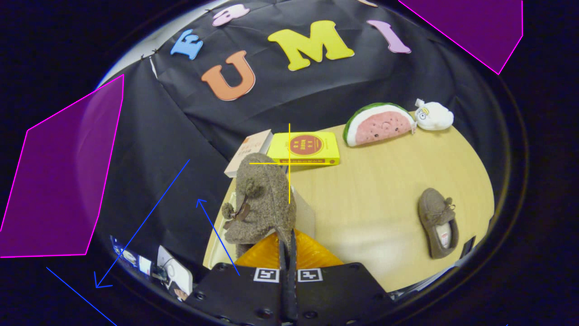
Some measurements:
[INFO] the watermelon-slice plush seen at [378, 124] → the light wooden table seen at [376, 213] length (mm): 346
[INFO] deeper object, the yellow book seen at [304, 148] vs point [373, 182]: yellow book seen at [304, 148]
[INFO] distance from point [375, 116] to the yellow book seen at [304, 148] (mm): 297
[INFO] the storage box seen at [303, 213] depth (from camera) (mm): 298
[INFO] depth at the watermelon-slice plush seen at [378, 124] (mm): 439
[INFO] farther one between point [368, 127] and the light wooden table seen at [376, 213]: point [368, 127]
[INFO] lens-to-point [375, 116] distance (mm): 437
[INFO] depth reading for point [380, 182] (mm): 382
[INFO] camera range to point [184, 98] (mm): 720
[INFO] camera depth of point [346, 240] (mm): 296
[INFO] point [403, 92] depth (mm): 549
